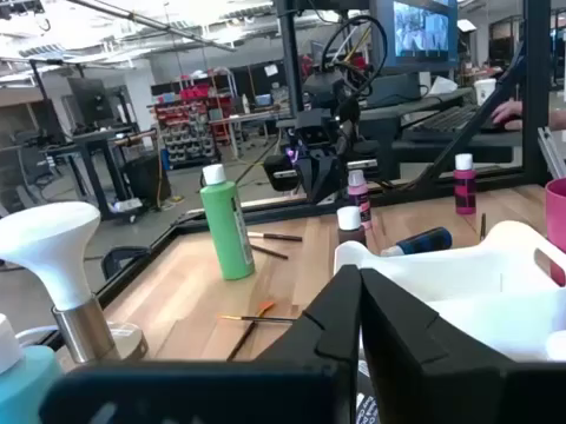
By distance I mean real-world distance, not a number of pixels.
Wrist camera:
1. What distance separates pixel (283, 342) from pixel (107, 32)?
412.7 centimetres.
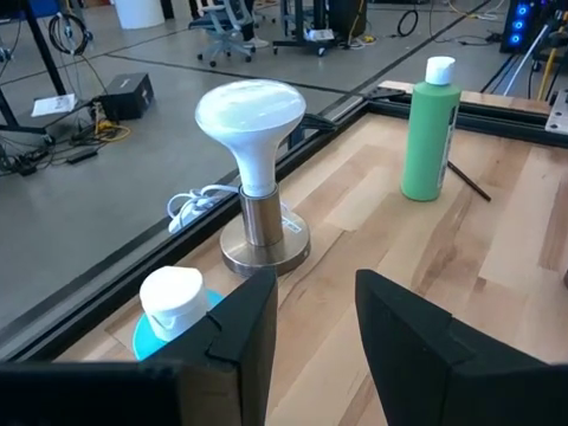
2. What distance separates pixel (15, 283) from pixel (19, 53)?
372.9 centimetres.
